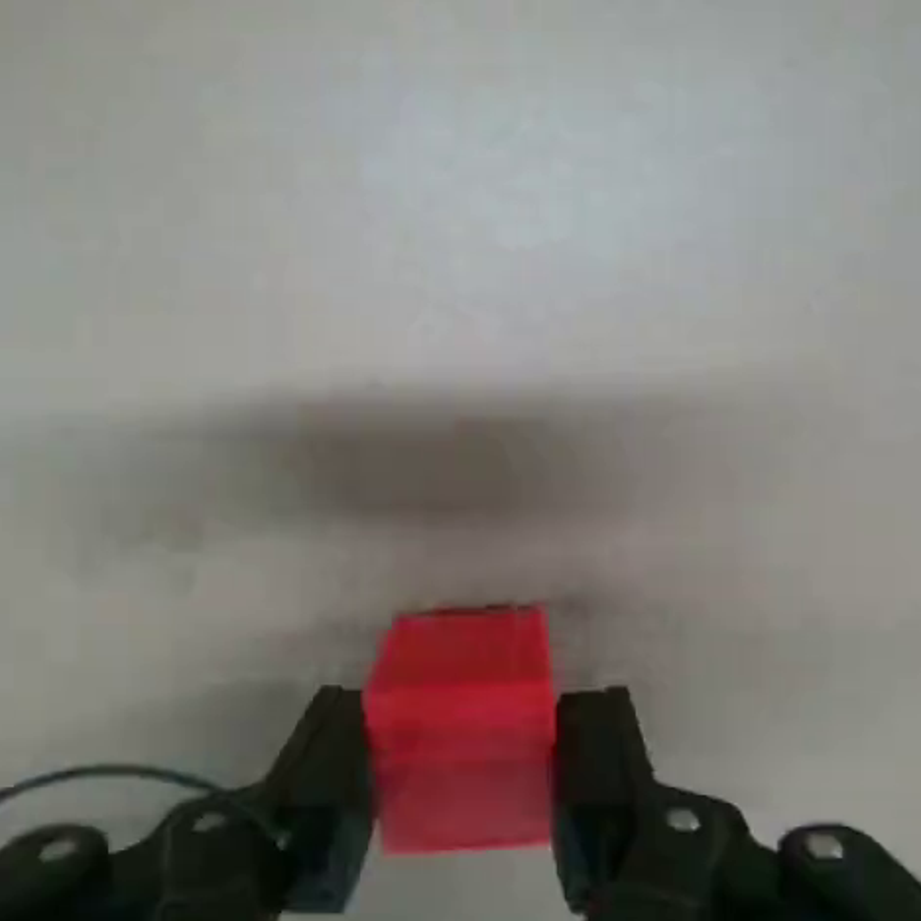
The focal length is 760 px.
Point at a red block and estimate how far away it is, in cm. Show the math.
Location: (459, 693)
Endpoints: (368, 736), (553, 723)
Size in the image = √((553 - 368)² + (736 - 723)²) = 185 px
Real size ≈ 3.1 cm
Distance = focal length · real size / size in the image = 760 · 3.1 / 185 = 12.7 cm
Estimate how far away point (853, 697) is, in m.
0.192
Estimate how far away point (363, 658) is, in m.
0.183
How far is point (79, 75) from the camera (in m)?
0.158
